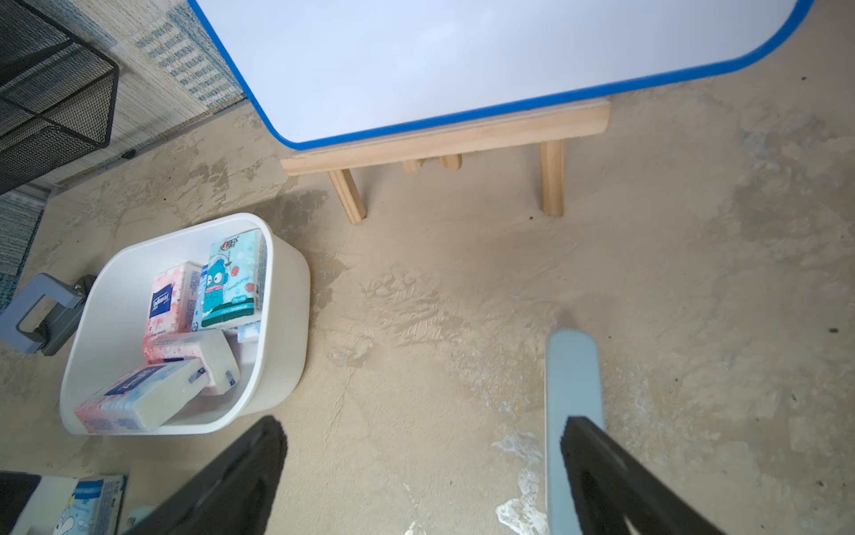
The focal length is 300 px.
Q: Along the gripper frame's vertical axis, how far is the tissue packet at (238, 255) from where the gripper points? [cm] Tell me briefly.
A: Move 2.3 centimeters down.
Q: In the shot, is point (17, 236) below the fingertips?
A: No.
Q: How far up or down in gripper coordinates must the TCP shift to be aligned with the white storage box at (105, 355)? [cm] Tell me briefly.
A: It's 12.6 centimeters down.
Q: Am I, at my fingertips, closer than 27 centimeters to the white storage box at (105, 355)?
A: no
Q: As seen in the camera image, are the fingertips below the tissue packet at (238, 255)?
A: Yes.
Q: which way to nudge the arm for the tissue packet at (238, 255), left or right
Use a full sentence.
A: With respect to the fingers, the tissue packet at (238, 255) is located on the left.
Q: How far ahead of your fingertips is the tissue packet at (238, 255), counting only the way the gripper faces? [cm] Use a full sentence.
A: In the pointing direction, the distance still to close between the jaws and the tissue packet at (238, 255) is 17.5 centimeters.
